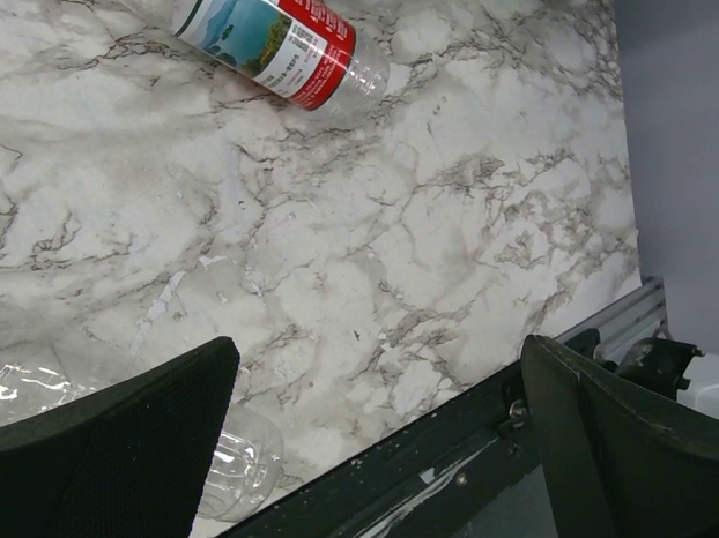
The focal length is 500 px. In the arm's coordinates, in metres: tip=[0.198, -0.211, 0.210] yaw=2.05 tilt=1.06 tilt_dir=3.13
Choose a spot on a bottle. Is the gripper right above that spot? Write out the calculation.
Bottle: at (283, 40)
Where the gripper would land: (168, 313)
Gap right in the picture: about 0.046 m
Gap up in the picture: about 0.160 m
Picture right, in the arm's axes = (cos(yaw), sin(yaw)) = (cos(2.05), sin(2.05)) = (-0.461, 0.887)
Picture up, in the arm's axes = (-sin(yaw), cos(yaw)) = (-0.887, -0.461)
Move = gap right * picture right + gap up * picture up = 0.046 * (-0.461, 0.887) + 0.160 * (-0.887, -0.461) = (-0.163, -0.033) m
Target = tip + move = (0.198, -0.211) + (-0.163, -0.033) = (0.035, -0.244) m
Distance to move = sqrt((-0.163)^2 + (-0.033)^2) = 0.166 m
Lined up (within 0.02 m)? 0.166 >= 0.02, so no
